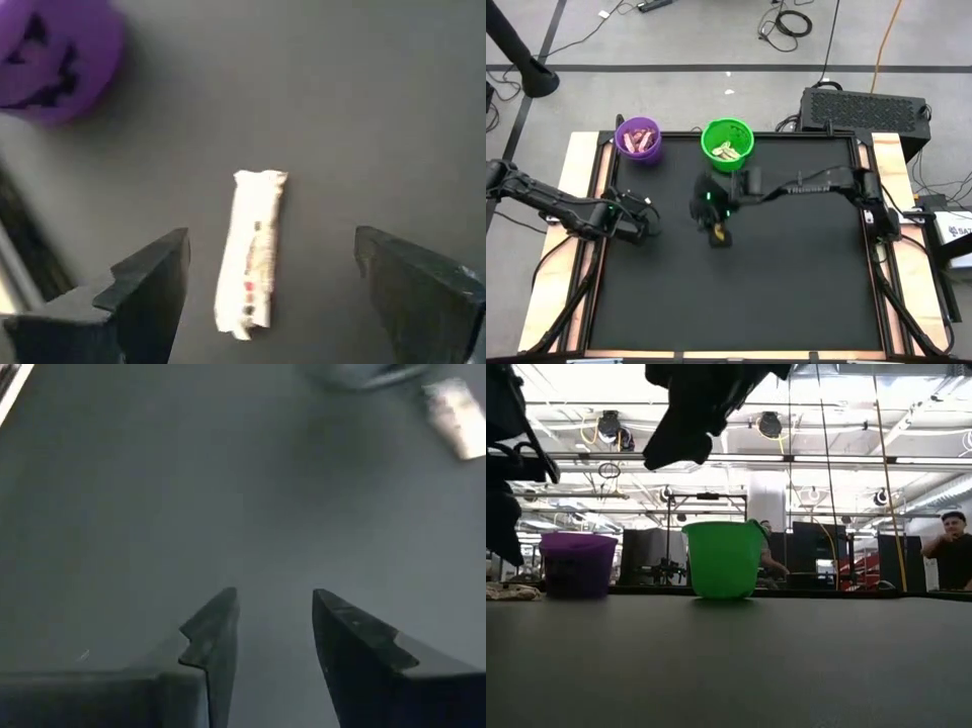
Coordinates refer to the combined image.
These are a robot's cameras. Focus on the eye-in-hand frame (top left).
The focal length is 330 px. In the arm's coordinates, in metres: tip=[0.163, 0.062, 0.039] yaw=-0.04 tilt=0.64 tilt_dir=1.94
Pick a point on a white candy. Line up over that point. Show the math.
White candy: pixel (252, 252)
Spot straight below the gripper: (294, 251)
Gap right in the image ≈ -0.016 m
Gap up in the image ≈ -0.001 m
Image right, in the arm's axes = (cos(yaw), sin(yaw)) = (cos(-0.04), sin(-0.04)) = (0.999, -0.040)
Image up, in the arm's axes = (-sin(yaw), cos(yaw)) = (0.040, 0.999)
Move = gap right * image right + gap up * image up = -0.016 * (0.999, -0.040) + (-0.001) * (0.040, 0.999) = (-0.016, 0.000) m
Goal = tip + move = (0.163, 0.062) + (-0.016, 0.000) = (0.147, 0.062) m
Length of the move = sqrt((-0.016)^2 + 0.000^2) = 0.016 m
Lined up before moving (within 0.02 m)? 0.016 < 0.02, so yes
